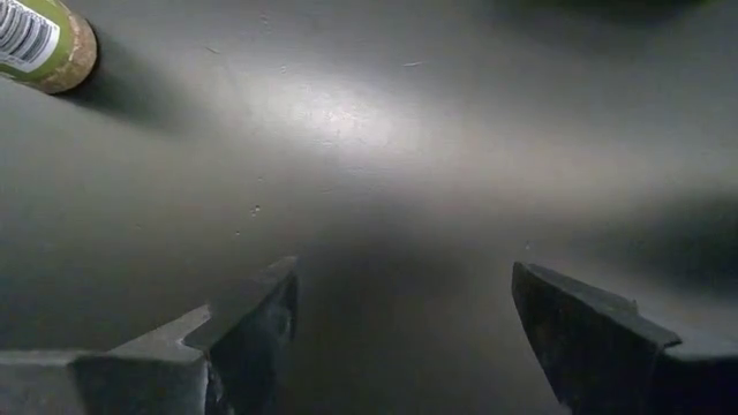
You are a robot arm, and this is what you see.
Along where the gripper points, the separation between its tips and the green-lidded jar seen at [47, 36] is 0.09 metres.
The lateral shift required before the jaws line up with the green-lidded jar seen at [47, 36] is 0.16 metres to the left.
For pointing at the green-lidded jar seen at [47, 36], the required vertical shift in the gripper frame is up.
